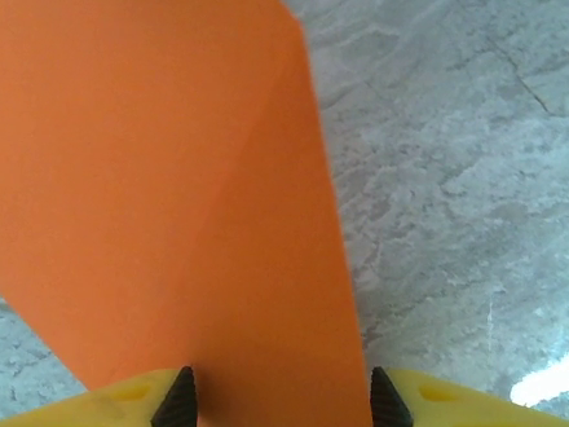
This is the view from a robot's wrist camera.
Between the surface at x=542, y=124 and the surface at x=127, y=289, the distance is 9.3 cm.
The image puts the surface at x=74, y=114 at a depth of 8.9 cm.
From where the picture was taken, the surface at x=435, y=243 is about 11.4 cm away.
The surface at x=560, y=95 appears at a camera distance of 10.7 cm.
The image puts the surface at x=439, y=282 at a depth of 11.4 cm.
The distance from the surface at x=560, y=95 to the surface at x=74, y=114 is 9.8 cm.
